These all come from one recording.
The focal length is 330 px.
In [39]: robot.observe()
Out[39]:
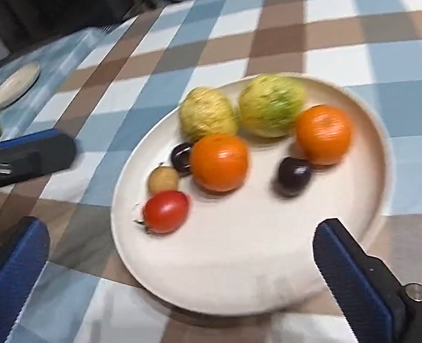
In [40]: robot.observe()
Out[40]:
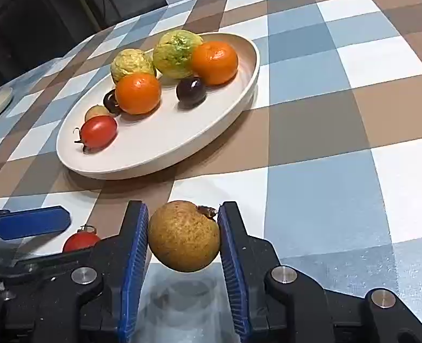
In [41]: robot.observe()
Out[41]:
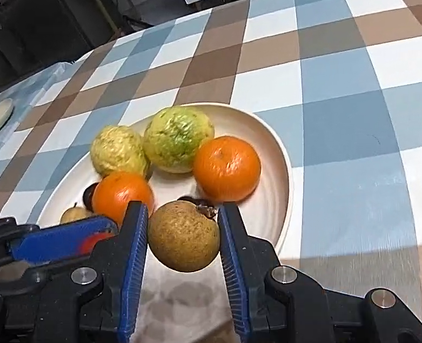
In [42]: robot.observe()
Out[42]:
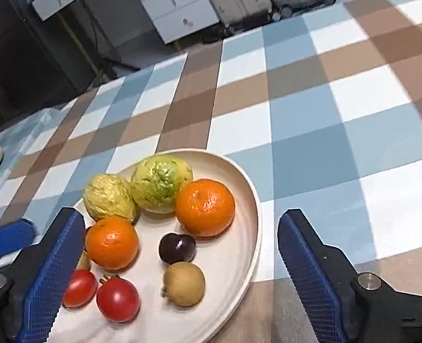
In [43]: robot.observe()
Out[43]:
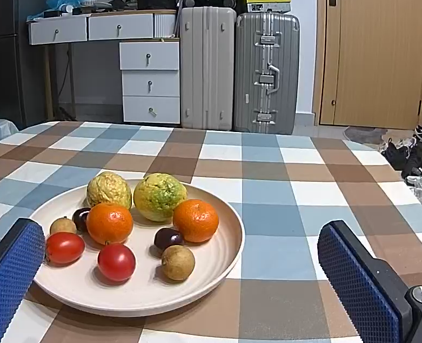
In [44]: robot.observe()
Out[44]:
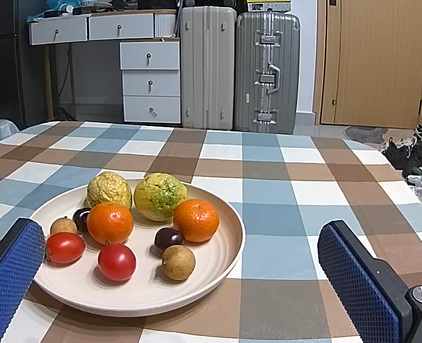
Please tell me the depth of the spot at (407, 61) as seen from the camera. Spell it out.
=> Eighty-two inches
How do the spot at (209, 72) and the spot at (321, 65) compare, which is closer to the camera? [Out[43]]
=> The spot at (209, 72)
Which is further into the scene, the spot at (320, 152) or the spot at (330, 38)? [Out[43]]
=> The spot at (330, 38)
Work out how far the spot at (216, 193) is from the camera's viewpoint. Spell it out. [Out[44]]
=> Sixteen inches
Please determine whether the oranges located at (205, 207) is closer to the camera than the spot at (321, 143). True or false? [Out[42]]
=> True
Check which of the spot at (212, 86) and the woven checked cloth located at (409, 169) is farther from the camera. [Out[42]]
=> The spot at (212, 86)
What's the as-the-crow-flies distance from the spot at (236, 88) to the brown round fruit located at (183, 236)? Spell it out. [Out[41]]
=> Nine inches
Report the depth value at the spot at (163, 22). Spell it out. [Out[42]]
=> Sixty-seven inches
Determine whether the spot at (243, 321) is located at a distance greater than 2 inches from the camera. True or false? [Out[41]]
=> True
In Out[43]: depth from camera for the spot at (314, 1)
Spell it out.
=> Seventy-eight inches
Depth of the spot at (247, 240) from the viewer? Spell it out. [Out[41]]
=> Four inches
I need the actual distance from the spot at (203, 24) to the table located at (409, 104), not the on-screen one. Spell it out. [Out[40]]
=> Thirteen inches
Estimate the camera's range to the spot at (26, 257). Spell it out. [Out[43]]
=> Four inches
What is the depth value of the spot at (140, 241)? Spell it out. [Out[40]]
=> Four inches
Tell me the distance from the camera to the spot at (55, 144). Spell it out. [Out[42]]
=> Twenty inches
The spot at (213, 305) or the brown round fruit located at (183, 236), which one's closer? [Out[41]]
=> The brown round fruit located at (183, 236)
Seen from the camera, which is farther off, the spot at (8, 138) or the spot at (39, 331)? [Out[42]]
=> The spot at (8, 138)
